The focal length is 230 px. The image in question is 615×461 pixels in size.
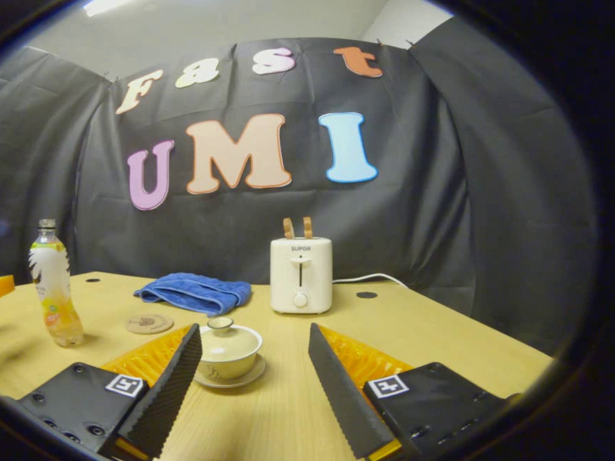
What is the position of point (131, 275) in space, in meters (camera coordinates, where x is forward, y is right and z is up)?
(0.789, -0.796, -0.235)

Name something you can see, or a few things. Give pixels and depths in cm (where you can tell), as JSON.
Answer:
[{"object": "folded blue towel", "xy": [195, 292], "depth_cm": 48.6}, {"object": "white toaster", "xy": [301, 282], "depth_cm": 47.3}, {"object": "cream teacup", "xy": [228, 343], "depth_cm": 20.6}, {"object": "table", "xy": [445, 336]}, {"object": "round brown coaster", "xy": [150, 323], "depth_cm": 33.1}, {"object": "bottle", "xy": [55, 284]}]

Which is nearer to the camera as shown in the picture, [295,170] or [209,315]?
[209,315]

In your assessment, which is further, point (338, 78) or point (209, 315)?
point (338, 78)

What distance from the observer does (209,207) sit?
2.651ft

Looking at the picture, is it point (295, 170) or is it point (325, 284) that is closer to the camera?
point (325, 284)

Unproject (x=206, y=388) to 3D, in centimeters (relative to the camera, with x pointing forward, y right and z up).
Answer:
(18.6, -10.7, -21.5)

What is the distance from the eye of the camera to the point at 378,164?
31.93 inches

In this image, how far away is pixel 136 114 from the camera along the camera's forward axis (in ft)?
2.719

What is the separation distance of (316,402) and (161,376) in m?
0.202

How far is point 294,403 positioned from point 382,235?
704 millimetres

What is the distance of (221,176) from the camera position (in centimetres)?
80.5

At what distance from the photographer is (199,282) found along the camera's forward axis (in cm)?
54.2

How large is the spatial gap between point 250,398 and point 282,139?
880 millimetres

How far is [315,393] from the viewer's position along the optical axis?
0.202 meters

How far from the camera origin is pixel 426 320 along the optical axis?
41.0 cm

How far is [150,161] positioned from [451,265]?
1374mm

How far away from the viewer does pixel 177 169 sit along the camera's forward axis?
2.641 ft
